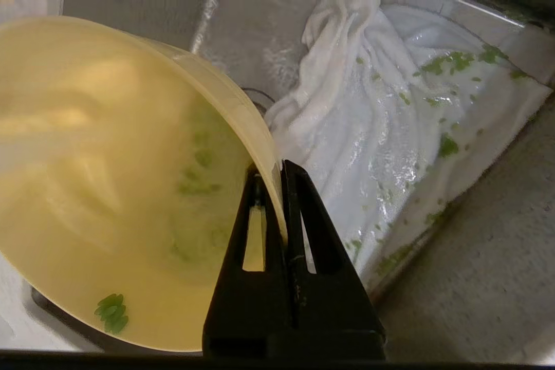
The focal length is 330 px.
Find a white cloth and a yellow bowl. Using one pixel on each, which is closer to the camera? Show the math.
White cloth: at (394, 129), depth ≈ 37.3 cm
Yellow bowl: at (106, 220), depth ≈ 18.3 cm
Comparison: 18.3 < 37.3
Answer: yellow bowl
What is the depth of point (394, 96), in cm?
36.4
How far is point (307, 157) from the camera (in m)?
0.416
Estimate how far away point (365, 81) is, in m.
0.368
